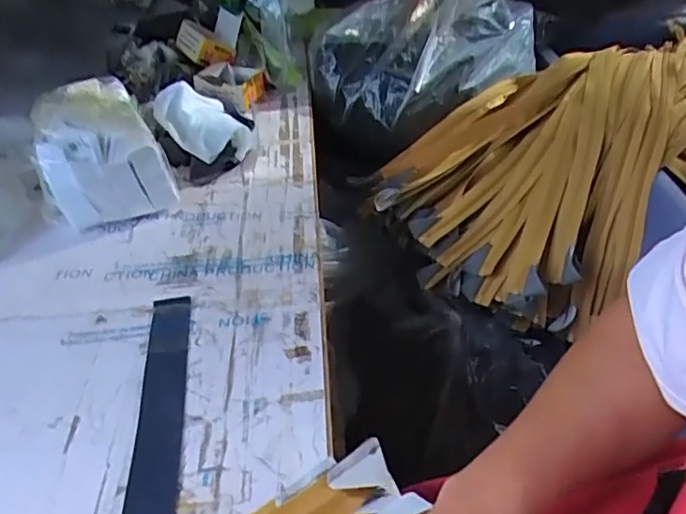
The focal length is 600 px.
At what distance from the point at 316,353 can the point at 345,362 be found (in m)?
0.261

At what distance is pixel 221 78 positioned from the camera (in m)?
0.914

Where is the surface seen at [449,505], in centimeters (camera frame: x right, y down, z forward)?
(5.8, 13.6, 32.7)

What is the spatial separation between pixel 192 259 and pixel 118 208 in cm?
12.1

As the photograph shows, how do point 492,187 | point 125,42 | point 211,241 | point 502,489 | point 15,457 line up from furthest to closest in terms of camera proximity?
1. point 125,42
2. point 492,187
3. point 211,241
4. point 15,457
5. point 502,489

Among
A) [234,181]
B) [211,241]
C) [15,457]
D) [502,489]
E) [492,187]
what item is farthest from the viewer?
[492,187]

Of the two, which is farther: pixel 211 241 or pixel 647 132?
pixel 647 132

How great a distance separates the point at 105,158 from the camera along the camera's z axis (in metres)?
0.667

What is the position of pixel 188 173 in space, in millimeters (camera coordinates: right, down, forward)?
(-199, -108, 764)

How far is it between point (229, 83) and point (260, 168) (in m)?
0.201

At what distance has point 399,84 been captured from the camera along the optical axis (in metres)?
0.896

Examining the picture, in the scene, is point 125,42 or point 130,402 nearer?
point 130,402

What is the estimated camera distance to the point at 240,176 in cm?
76.9

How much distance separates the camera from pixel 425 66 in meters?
0.947

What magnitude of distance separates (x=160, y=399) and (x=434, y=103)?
24.18 inches

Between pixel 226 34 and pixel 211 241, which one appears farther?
pixel 226 34

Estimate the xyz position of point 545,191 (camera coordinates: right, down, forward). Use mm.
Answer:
(286, -92, 839)

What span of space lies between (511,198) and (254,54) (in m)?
0.498

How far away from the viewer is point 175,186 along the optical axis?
2.378 ft

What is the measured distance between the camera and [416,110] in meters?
0.940

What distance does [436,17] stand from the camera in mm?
958

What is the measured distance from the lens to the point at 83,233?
69.7 cm

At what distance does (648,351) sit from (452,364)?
48.3cm
